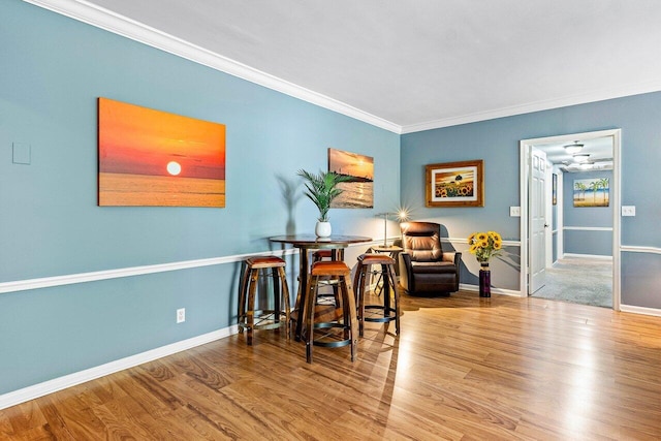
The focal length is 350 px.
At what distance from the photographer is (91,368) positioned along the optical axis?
237 centimetres

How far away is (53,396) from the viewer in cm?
217

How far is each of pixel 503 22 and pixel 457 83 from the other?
47.7 inches

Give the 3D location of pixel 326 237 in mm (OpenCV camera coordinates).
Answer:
(-34, 158, 3303)

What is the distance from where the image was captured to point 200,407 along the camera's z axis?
2.04 meters

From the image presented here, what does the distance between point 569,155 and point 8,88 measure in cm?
800

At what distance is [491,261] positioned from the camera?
4.95 m

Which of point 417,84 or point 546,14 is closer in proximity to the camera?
point 546,14

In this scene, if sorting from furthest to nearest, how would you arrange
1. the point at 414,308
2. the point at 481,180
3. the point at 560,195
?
the point at 560,195 → the point at 481,180 → the point at 414,308

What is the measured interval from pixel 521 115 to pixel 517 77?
1217 mm

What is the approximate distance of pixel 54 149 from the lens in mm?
2221

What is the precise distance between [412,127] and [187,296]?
4.25 metres

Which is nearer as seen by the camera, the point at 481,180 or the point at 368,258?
the point at 368,258

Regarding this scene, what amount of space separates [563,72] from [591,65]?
8.9 inches

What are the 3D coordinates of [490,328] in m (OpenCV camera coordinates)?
(1.56, 1.06, 3.39)

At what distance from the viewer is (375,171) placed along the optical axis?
5.17m

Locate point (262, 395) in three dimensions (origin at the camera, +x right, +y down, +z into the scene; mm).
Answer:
(-424, 1093, 2168)

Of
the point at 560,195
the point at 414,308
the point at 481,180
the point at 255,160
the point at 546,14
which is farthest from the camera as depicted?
the point at 560,195

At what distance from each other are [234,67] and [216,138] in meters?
0.71

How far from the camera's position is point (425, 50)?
2.97 metres

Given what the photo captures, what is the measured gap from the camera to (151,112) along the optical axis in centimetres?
265

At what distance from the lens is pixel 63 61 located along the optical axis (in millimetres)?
2256

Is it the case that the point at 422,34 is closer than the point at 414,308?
Yes
